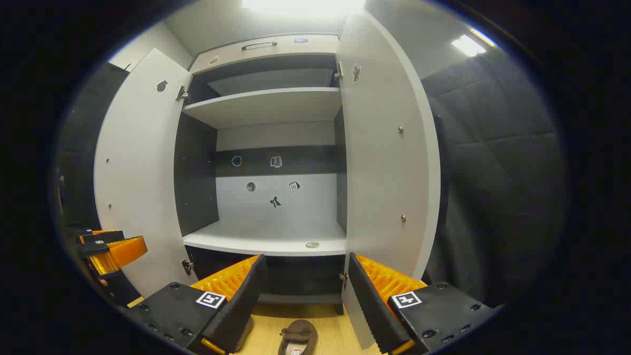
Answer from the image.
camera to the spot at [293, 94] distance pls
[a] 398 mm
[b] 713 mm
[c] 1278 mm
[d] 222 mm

a

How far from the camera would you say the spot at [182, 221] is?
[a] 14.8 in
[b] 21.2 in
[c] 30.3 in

a

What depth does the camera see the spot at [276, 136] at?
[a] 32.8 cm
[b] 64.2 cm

b

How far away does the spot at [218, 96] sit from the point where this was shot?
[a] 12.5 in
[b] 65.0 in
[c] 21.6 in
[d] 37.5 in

c

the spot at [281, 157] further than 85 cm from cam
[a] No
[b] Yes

a

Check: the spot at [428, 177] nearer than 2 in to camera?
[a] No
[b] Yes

a

